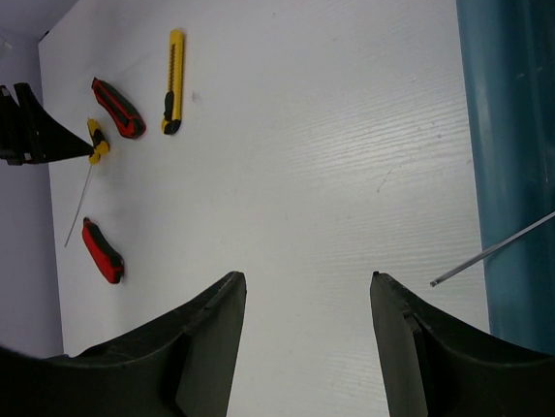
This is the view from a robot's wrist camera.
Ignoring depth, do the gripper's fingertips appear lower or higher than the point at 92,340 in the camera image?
Higher.

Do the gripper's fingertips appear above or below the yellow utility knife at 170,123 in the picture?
Below.

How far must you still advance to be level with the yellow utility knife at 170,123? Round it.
Around 33 cm.

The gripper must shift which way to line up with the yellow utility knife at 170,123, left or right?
Left.

